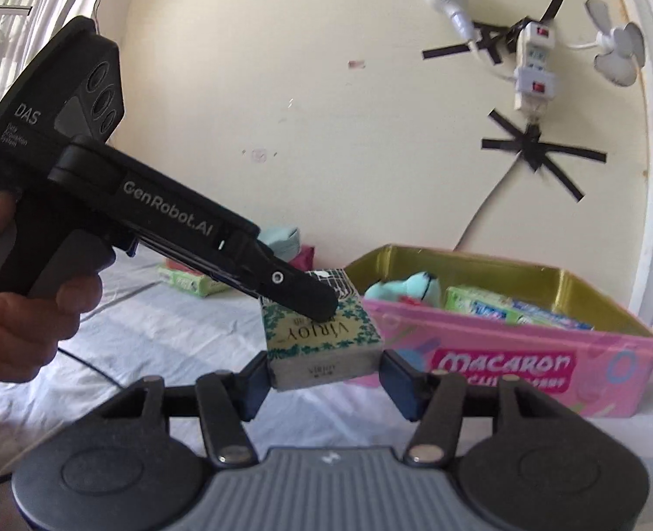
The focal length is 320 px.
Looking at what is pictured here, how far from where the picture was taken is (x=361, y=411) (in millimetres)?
212

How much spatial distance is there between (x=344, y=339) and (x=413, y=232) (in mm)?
454

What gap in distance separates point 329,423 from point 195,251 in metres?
0.15

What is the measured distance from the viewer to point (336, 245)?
0.61 metres

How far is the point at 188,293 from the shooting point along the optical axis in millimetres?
440

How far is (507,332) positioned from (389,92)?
0.47 metres

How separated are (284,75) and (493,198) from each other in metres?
0.46

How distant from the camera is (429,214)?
0.53 meters

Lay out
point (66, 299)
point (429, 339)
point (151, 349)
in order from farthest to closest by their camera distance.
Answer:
point (151, 349) → point (429, 339) → point (66, 299)

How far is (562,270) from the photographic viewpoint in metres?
0.41

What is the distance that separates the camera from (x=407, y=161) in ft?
1.72

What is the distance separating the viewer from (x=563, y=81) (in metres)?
0.38

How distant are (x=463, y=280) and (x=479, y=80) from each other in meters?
0.35

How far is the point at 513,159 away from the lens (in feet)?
1.49

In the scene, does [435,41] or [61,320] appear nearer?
[61,320]

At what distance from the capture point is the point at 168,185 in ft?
0.32

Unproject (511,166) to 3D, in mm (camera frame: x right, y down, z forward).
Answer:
(305, -167, 457)

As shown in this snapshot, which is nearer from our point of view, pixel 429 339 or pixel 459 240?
pixel 429 339

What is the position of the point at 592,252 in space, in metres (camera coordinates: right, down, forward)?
(0.463, -0.030, 0.425)

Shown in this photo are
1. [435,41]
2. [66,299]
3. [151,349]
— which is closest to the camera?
[66,299]

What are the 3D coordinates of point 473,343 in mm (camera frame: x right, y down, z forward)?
(102, 53, 204)

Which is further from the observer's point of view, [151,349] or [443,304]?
[443,304]

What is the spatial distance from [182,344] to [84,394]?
117 mm
